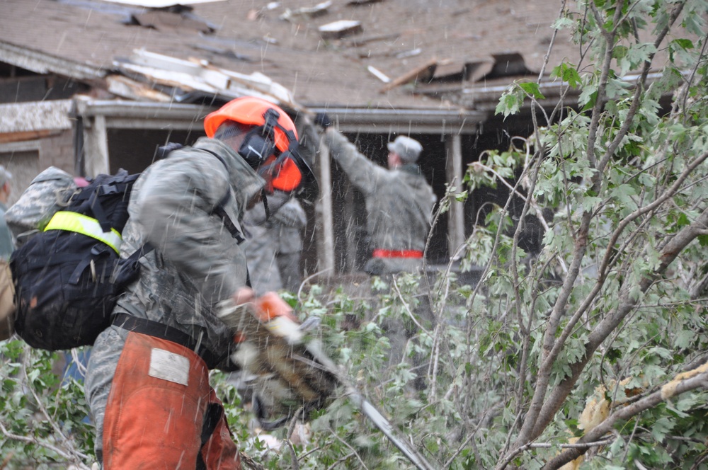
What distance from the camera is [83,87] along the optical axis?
13.6 m

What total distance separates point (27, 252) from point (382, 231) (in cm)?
817

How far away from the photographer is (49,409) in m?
7.18

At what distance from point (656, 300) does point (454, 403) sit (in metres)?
1.30

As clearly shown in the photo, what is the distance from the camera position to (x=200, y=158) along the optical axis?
15.4 feet

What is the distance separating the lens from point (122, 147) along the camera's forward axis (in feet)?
49.3

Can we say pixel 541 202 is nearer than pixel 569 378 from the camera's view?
No

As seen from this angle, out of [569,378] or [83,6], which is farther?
[83,6]

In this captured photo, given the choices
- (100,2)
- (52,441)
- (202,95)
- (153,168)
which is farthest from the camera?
(100,2)

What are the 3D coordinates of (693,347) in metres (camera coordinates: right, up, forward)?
(1.46, -0.48, 5.80)

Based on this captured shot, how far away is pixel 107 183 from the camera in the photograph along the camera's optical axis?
5.06 metres

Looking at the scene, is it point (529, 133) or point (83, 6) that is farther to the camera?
point (83, 6)

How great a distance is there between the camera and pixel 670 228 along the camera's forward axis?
5715 mm

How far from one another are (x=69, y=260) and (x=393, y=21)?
1650 cm

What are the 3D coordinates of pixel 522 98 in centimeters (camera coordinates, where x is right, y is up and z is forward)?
(63, 51, 508)

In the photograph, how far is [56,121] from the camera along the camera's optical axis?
1355 centimetres

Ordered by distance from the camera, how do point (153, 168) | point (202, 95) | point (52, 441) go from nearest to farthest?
1. point (153, 168)
2. point (52, 441)
3. point (202, 95)

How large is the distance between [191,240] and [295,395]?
73cm

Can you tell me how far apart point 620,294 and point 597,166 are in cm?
57

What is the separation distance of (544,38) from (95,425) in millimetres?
13294

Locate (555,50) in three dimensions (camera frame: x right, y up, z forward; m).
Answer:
(2.45, 2.24, 16.42)

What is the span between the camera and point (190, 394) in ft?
15.5

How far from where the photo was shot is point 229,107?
5.42 meters
